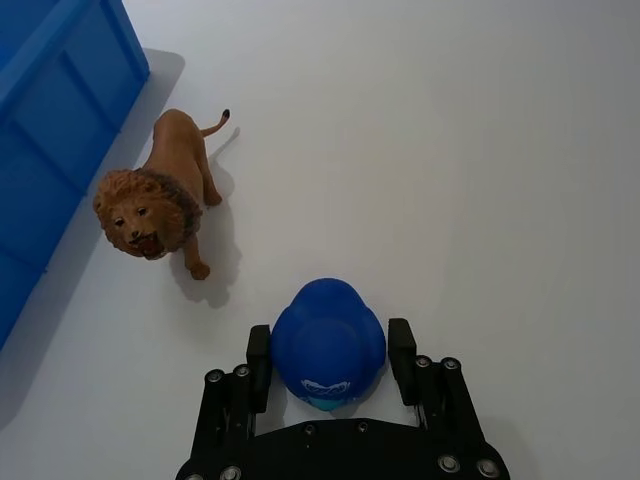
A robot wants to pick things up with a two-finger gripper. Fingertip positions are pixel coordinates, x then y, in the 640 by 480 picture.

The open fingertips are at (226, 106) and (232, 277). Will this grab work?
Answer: No

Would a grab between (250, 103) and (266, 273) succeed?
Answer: No

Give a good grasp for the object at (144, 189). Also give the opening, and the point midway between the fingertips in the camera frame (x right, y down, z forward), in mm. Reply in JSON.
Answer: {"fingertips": [[178, 283], [188, 110]], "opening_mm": 90, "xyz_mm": [-57, -23, 166]}

